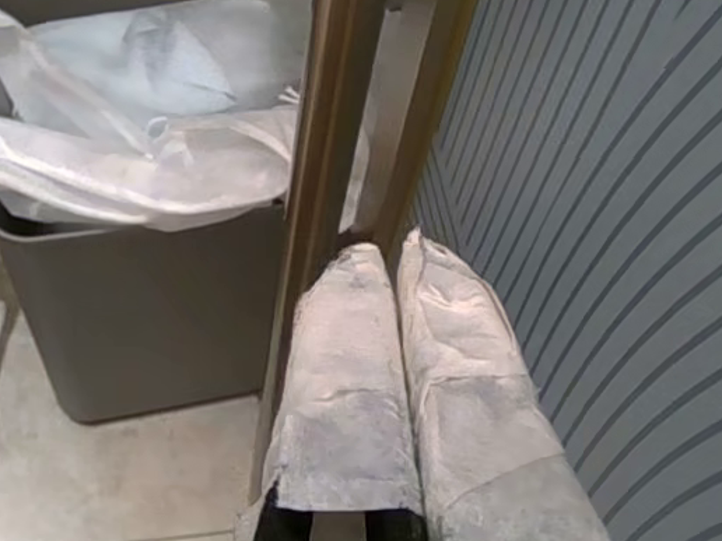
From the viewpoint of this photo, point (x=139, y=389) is 743 mm away.
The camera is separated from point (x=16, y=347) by 813 mm.
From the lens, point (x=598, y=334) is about 321 mm away.
